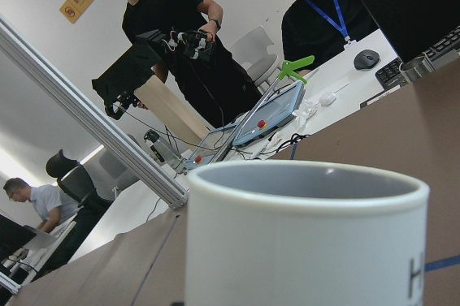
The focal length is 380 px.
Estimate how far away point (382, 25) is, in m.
0.69
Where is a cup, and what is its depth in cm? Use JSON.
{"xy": [286, 233], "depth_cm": 10.3}
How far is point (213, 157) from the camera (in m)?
1.40
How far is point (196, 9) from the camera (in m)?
1.96
